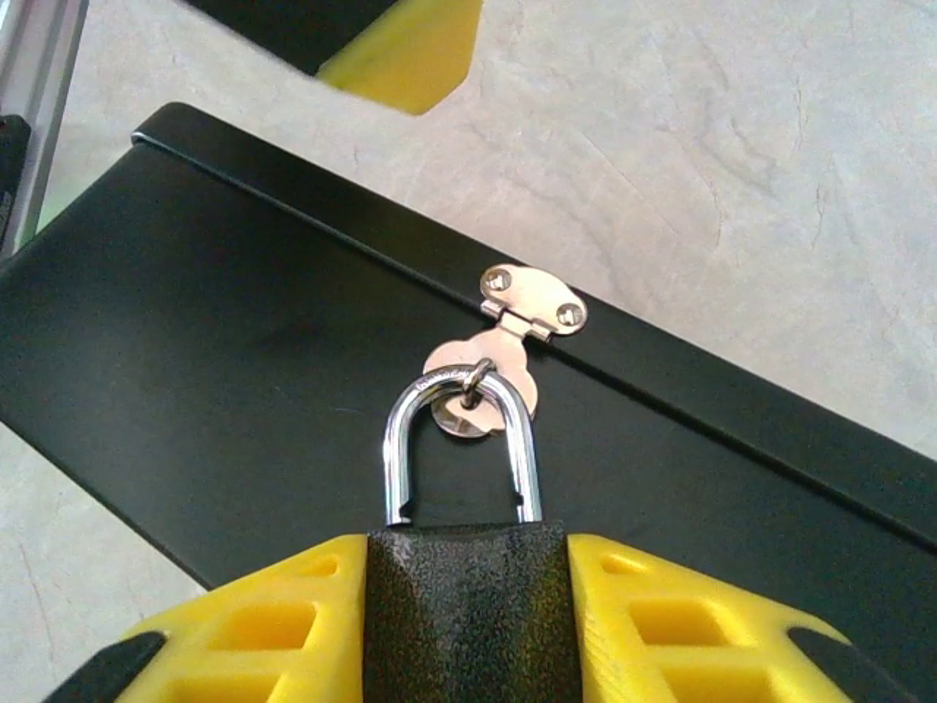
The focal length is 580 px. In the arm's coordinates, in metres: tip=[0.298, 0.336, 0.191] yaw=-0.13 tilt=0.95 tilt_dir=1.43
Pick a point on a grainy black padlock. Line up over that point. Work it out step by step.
Grainy black padlock: pixel (470, 615)
Where the gripper would land: (470, 570)
Gap right in the picture ~ 0.000 m
Gap up in the picture ~ -0.007 m
Picture right, in the arm's axes = (cos(yaw), sin(yaw)) = (cos(-0.13), sin(-0.13)) = (0.992, -0.130)
Picture up, in the arm's axes = (-sin(yaw), cos(yaw)) = (0.130, 0.992)
Move = gap right * picture right + gap up * picture up = 0.000 * (0.992, -0.130) + (-0.007) * (0.130, 0.992) = (-0.001, -0.007) m
Goal = tip + move = (0.298, 0.336) + (-0.001, -0.007) = (0.297, 0.329) m
Length of the move = sqrt((-0.001)**2 + (-0.007)**2) = 0.007 m
Lined up already (within 0.02 m)? 0.007 < 0.02, so yes
